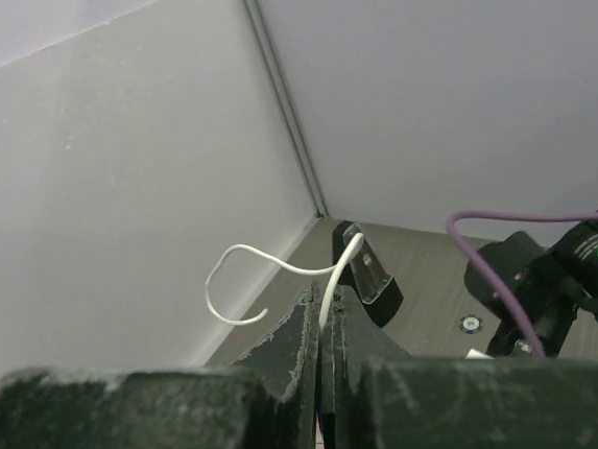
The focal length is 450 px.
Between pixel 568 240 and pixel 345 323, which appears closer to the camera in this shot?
pixel 345 323

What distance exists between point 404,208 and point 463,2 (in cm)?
45.6

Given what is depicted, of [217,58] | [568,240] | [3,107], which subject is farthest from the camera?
[217,58]

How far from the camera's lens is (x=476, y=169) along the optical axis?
87.1 centimetres

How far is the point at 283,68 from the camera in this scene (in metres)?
0.98

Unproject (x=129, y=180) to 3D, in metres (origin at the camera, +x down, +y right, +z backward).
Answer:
(-0.072, -0.272, -0.758)

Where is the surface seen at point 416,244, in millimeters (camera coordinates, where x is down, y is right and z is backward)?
(44, 256, -958)

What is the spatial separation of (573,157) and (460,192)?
0.748 ft

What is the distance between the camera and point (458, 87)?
79.2 cm

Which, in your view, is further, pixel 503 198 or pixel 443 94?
pixel 503 198

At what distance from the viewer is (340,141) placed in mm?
1016

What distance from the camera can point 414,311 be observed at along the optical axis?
81.7 cm

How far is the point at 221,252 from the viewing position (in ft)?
3.08

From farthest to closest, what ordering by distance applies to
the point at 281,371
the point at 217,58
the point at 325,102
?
the point at 325,102 → the point at 217,58 → the point at 281,371

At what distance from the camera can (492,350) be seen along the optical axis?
1.318ft

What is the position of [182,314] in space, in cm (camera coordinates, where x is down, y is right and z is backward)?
(17.1, -21.9, -87.2)

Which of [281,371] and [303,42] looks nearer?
[281,371]

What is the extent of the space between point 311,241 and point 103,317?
502mm

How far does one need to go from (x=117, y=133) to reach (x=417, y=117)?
1.771 feet

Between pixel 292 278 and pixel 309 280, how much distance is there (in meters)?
0.04

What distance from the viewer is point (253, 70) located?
37.52 inches

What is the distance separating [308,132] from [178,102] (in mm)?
331

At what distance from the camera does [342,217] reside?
1.16 metres
